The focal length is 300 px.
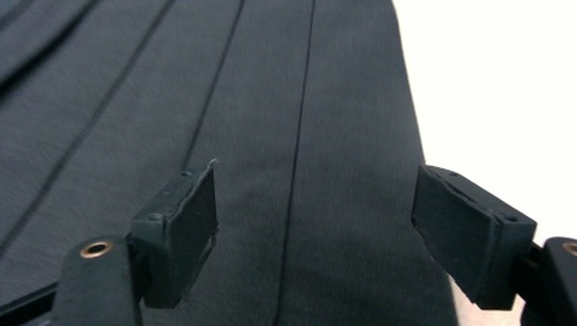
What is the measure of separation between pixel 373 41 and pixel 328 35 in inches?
1.09

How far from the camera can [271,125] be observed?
15.6 cm

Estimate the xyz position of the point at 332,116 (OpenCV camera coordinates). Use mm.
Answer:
(24, -25, 157)

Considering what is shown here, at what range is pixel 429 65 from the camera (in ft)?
0.553

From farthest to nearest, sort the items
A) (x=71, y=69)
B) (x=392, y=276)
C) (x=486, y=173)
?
(x=71, y=69)
(x=486, y=173)
(x=392, y=276)

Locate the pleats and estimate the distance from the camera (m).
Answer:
(272, 102), 0.163 m

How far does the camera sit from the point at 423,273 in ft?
0.329

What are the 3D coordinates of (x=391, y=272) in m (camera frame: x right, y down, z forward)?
(0.035, 0.038, 0.101)

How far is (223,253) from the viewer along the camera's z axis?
4.59 inches

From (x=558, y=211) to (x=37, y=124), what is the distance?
0.264m

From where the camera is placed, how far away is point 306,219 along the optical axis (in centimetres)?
13.2

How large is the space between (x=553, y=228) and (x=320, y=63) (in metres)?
0.138

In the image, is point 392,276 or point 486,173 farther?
point 486,173

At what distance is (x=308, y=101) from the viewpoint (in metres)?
0.163

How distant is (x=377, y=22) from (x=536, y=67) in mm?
93

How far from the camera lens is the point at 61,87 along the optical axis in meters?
0.176

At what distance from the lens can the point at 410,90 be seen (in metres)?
0.162

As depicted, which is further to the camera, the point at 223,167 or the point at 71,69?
the point at 71,69
